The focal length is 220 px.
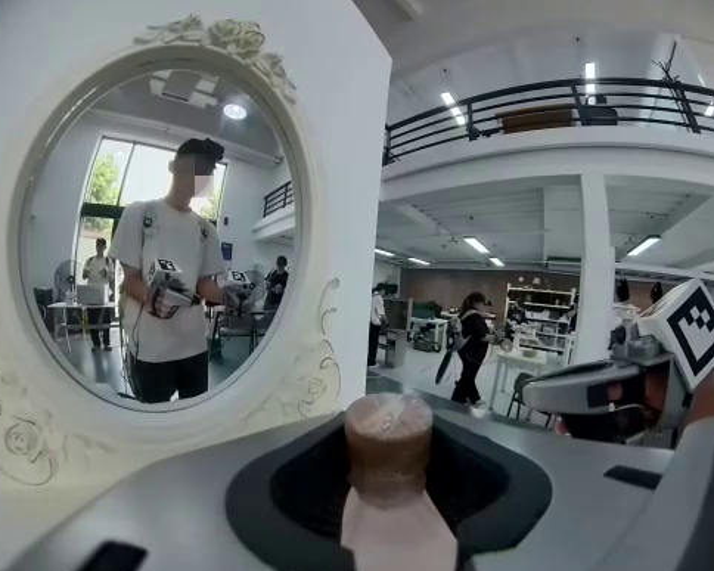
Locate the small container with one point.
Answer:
(391, 518)

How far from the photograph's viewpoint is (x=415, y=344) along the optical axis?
4792 mm

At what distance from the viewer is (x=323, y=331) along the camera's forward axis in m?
0.447

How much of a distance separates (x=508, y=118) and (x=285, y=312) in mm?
3004

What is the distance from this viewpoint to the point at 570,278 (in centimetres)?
365.9

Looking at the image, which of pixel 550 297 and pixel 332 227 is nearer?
pixel 332 227

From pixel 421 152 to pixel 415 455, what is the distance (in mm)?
2914

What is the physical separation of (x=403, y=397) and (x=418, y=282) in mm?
4912

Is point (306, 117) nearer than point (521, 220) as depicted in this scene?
Yes

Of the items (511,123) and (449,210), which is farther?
(449,210)

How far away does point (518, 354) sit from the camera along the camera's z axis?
222.0 centimetres

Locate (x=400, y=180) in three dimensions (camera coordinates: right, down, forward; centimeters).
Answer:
(51.5, -130.3, 260.1)

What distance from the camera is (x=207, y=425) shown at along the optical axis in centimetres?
28.4

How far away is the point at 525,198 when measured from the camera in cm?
238.7

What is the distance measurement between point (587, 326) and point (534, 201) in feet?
6.528

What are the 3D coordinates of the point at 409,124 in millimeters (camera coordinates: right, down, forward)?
(684, -2290, 2750)

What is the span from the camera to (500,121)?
6.437 feet

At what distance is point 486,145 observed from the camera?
1.822 metres
